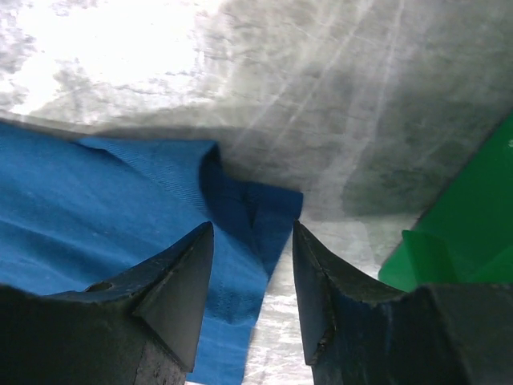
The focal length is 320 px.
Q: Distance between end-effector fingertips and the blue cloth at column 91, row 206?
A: 0.077 metres.
